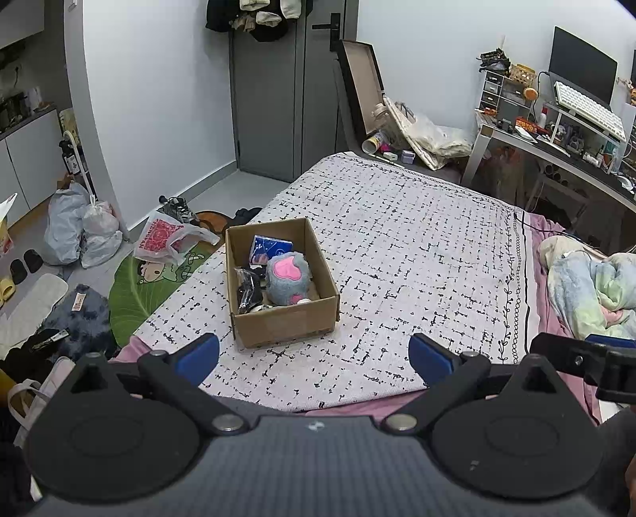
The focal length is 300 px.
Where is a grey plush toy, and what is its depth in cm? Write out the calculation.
Position in the image: (286, 282)
Edges: (267, 284), (311, 273)
Size in pixels = sqrt((311 - 267)**2 + (284 - 273)**2) = 45 px
Real size ~ 7.4 cm
Depth = focal length * real size / size in pixels = 300 * 7.4 / 45 = 49.3 cm
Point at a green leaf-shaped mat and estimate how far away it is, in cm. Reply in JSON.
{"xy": [134, 294], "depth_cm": 106.9}
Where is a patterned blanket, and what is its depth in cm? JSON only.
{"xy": [417, 258], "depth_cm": 59.8}
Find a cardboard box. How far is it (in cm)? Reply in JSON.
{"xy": [286, 322], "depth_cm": 41.7}
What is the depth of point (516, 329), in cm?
46.3
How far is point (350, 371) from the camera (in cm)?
41.2
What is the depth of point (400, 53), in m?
1.05
